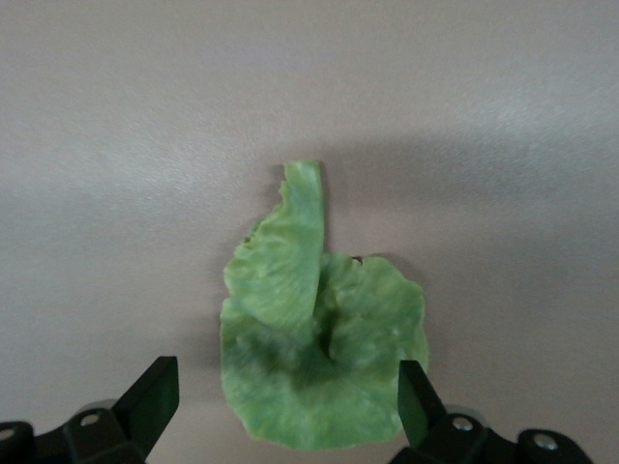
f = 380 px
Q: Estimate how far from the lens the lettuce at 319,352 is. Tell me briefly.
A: About 18.2 centimeters.
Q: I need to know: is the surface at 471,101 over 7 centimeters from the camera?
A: yes
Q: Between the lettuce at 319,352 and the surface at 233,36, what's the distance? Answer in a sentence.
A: The distance is about 14.9 centimeters.
